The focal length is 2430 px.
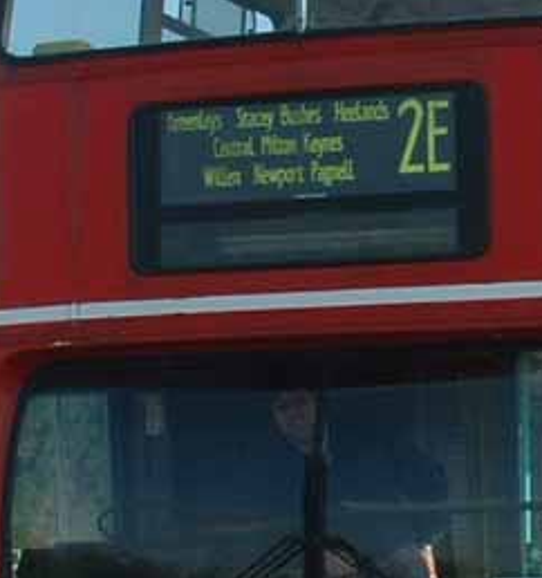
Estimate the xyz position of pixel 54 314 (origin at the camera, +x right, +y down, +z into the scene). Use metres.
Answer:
(-0.81, 0.10, 9.25)

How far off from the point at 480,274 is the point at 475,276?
0.06 feet

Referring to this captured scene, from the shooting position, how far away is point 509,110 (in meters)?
8.80

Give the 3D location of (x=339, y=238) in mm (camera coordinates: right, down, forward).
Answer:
(250, -185, 8913)

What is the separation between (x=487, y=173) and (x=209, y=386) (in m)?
1.32

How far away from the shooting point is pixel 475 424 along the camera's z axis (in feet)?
28.8

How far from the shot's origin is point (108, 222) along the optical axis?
30.2 ft

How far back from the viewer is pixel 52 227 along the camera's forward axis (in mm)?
9302

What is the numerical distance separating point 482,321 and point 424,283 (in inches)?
10.2

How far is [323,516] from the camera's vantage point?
8.83 metres

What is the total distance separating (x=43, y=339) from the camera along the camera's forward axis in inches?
364

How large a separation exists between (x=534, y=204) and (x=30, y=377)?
6.76ft

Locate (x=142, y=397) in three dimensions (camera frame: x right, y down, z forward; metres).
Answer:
(-0.49, 0.41, 9.21)

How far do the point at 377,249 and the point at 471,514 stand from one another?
1022mm

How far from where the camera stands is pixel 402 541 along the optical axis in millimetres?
8741

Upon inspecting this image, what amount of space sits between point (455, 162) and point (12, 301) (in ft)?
5.95

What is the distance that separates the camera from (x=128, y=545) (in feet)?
29.7

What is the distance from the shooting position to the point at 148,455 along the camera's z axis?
9127 mm
